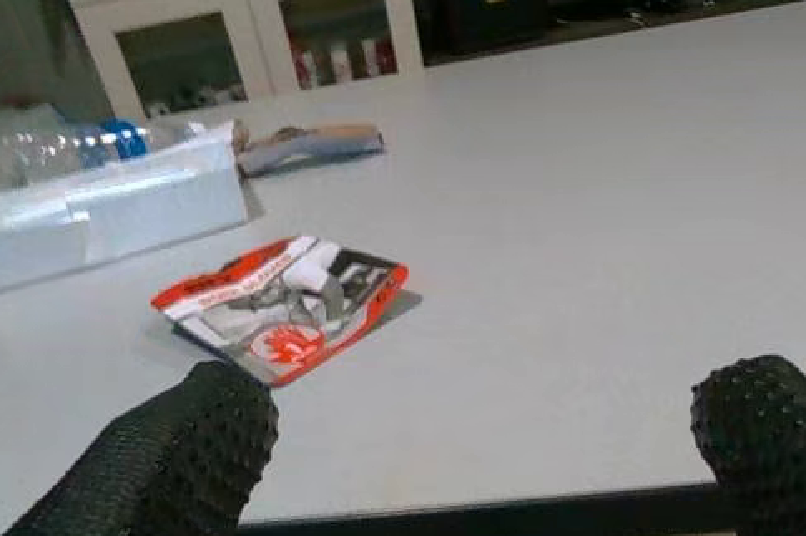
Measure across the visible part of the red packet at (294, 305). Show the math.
True size ≈ 7.8 cm
Edges: (203, 346), (394, 261)
Size in the image = √((394 − 203)² + (346 − 261)²) = 209 px
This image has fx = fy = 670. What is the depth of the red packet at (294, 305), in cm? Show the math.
Depth = focal length × true size / size in the image = 670 × 7.8 / 209 = 25.0 cm
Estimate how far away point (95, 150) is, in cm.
44.6
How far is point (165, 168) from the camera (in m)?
0.386
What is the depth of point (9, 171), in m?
0.429
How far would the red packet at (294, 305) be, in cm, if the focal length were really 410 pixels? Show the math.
Depth = focal length × true size / size in the image = 410 × 7.8 / 209 = 15.3 cm
